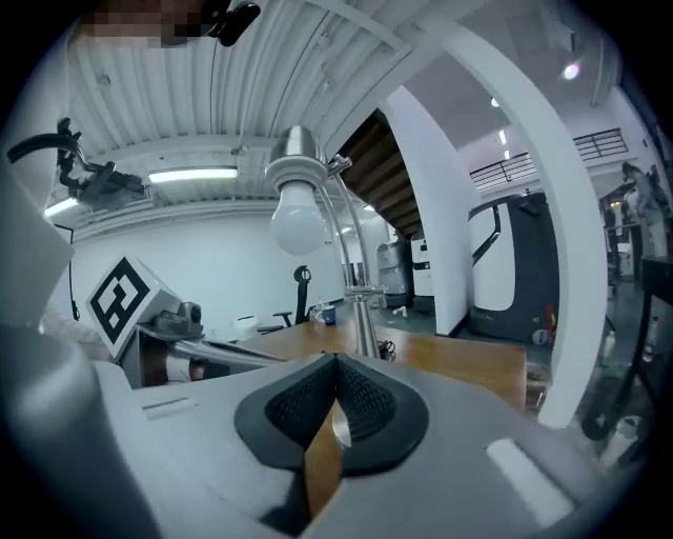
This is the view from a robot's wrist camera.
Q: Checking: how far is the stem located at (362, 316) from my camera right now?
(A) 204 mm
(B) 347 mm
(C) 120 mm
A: A
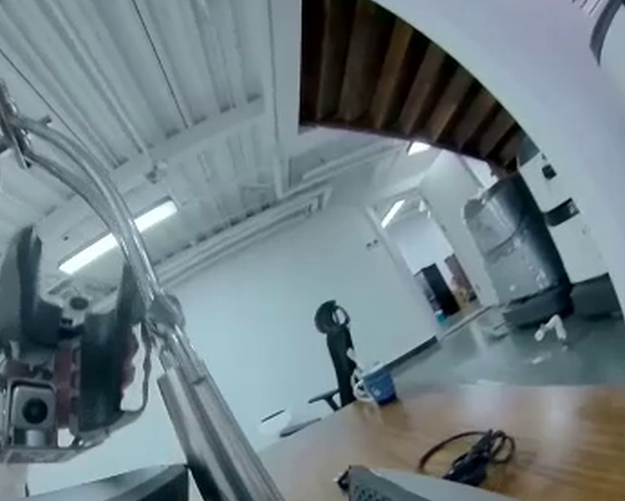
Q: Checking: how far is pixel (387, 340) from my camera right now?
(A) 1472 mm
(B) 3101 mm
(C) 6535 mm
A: B
